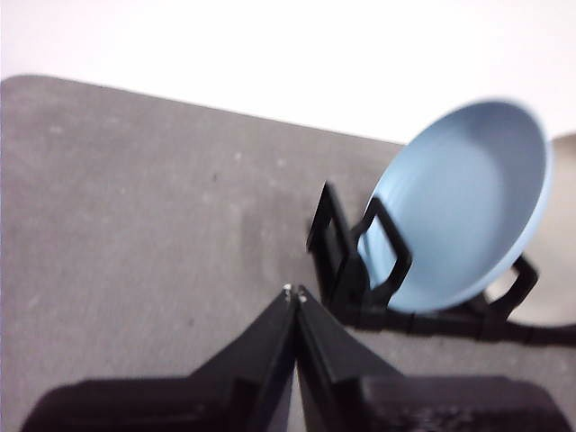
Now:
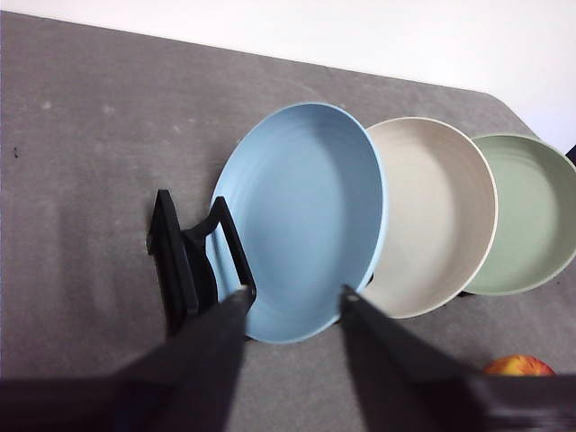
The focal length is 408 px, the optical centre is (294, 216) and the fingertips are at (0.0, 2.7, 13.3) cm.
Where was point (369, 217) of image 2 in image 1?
[528, 194]
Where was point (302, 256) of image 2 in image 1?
[458, 241]
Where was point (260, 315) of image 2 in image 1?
[407, 292]
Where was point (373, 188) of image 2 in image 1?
[535, 166]
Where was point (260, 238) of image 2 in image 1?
[412, 235]
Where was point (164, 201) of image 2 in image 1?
[331, 191]
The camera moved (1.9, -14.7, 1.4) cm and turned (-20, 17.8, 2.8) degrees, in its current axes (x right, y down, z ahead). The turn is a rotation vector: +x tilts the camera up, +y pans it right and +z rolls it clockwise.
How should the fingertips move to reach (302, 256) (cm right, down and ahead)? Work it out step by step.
In image 1: (458, 241)
Lens distortion: small
With the camera's turn undone = (458, 241) rotated by (20, -17.8, -2.8) degrees = (323, 93)
Shift in y = 93 - 256 = -163 px
Pixels from centre = 93 - 216 = -123 px
Depth = (focal length * move down - pixels from centre * move ahead) / shift = (408 * (-14.7) - (-123) * 1.4) / (-163) = (-5997.6 - (-172.2)) / (-163) = -5825.4 / (-163) = 35.7 cm
Right of the camera = (x - centre x) * depth / focal length = (302 - 294) * 35.7 / 408 = 0.7 cm
Down from the camera = (y - centre y) * depth / focal length = (256 - 216) * 35.7 / 408 = 3.5 cm
Offset = (right, down, depth) - fingertips = (0.7, 3.5, 35.7) - (0.0, 2.7, 13.3) = (0.7, 0.8, 22.4) cm
Between the fingers? no
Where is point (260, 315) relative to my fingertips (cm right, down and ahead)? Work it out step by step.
In image 1: (407, 292)
Lens distortion: small
With the camera's turn undone = (407, 292) rotated by (20, -17.8, -2.8) degrees = (276, 145)
Shift in y = 145 - 315 = -170 px
Pixels from centre = 145 - 216 = -71 px
Depth = (focal length * move down - pixels from centre * move ahead) / shift = (408 * (-14.7) - (-71) * 1.4) / (-170) = (-5997.6 - (-99.4)) / (-170) = -5898.2 / (-170) = 34.7 cm
Right of the camera = (x - centre x) * depth / focal length = (260 - 294) * 34.7 / 408 = -2.9 cm
Down from the camera = (y - centre y) * depth / focal length = (315 - 216) * 34.7 / 408 = 8.4 cm
Offset = (right, down, depth) - fingertips = (-2.9, 8.4, 34.7) - (0.0, 2.7, 13.3) = (-2.9, 5.7, 21.4) cm
Between the fingers? no
